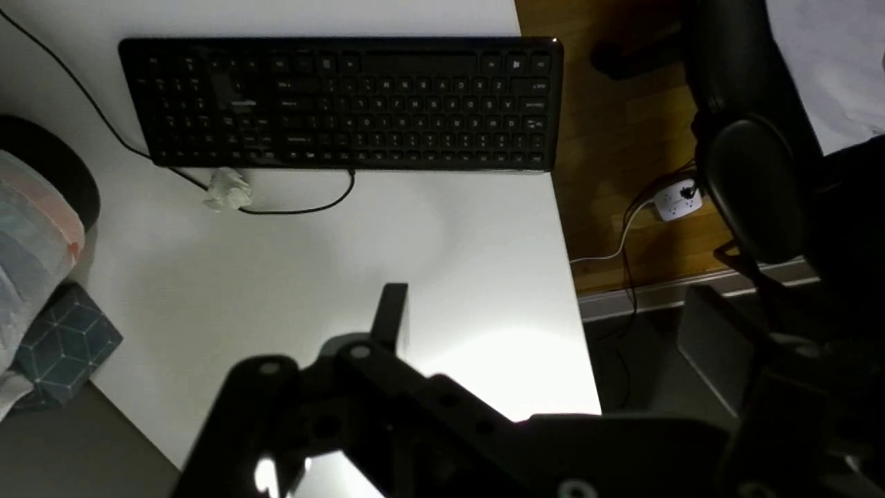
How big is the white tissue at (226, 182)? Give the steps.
Actual size ~ 4.6 cm
Edges: (226, 167), (228, 208)
Size in pixels = sqrt((228 - 226)**2 + (208 - 167)**2) = 41 px
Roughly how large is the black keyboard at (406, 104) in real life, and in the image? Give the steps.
Actual size ~ 44.9 cm
Edges: (135, 104), (559, 104)
Size in pixels = 559 - 135 = 424 px
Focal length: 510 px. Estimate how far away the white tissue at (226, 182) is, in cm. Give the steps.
Depth = focal length * actual size / size in pixels = 510 * 4.6 / 41 = 57.2 cm
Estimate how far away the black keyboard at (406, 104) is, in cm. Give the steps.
Depth = focal length * actual size / size in pixels = 510 * 44.9 / 424 = 54.0 cm
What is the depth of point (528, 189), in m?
0.587
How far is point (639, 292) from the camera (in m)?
1.567
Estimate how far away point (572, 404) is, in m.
0.797
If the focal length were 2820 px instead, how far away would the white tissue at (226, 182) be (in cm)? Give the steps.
Depth = focal length * actual size / size in pixels = 2820 * 4.6 / 41 = 316.4 cm
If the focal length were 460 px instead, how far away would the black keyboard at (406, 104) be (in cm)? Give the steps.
Depth = focal length * actual size / size in pixels = 460 * 44.9 / 424 = 48.7 cm
